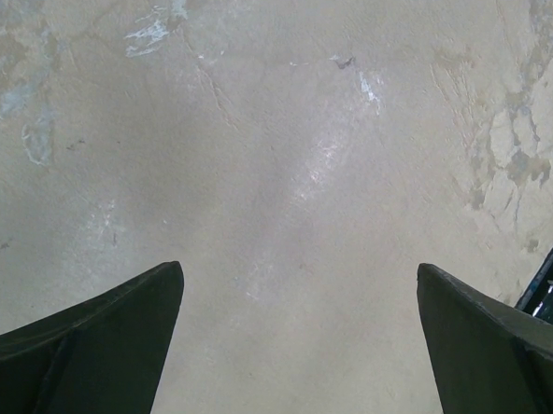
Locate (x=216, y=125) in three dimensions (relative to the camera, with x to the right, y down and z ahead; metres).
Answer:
(-0.035, -0.048, 0.242)

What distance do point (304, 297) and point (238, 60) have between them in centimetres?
16.2

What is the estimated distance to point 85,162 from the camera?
23.0cm

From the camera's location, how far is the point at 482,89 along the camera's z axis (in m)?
0.282

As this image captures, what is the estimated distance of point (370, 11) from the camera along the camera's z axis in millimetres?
248

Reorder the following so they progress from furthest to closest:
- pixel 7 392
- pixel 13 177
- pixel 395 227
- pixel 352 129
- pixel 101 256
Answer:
pixel 395 227, pixel 352 129, pixel 101 256, pixel 13 177, pixel 7 392

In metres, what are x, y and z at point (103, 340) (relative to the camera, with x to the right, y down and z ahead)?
(-0.040, 0.031, 0.098)

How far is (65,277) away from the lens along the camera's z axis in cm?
24.1

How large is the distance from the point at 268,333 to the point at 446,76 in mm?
220

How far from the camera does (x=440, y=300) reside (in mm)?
116

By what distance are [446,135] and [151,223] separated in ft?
0.687

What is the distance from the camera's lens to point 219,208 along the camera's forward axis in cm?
25.4

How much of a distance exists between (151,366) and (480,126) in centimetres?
27.4

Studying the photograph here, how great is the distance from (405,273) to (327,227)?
79 mm

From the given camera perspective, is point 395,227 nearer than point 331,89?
No

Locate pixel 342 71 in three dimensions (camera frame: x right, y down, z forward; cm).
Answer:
(4.2, -8.6, 25.3)

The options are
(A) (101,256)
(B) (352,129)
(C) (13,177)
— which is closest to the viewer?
(C) (13,177)

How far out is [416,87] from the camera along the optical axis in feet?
0.880

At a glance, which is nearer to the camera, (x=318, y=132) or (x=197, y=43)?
(x=197, y=43)

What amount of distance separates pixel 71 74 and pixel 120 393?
174mm

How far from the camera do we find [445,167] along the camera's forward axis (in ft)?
0.949

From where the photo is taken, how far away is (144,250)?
24.9cm
